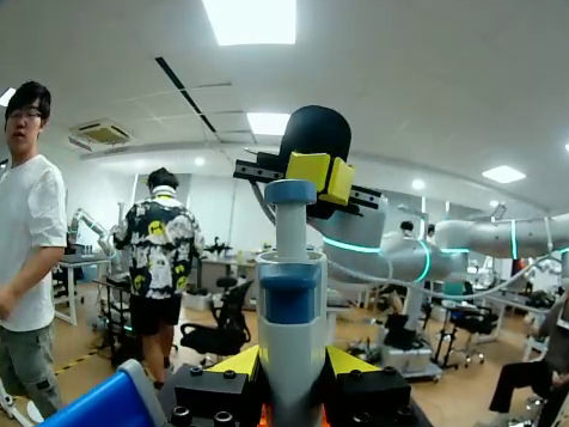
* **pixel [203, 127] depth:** 333.8cm
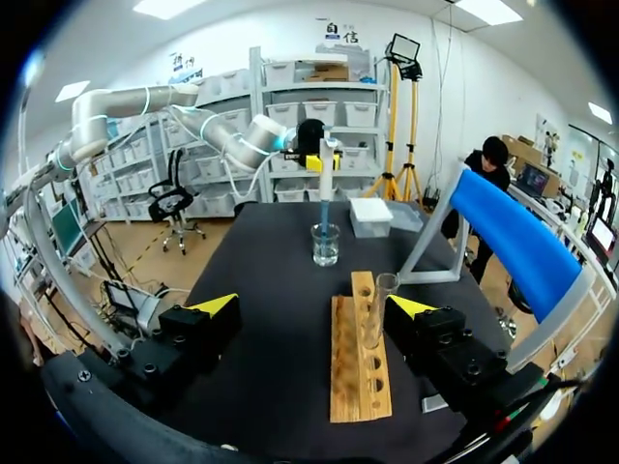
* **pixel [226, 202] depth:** 203.3cm
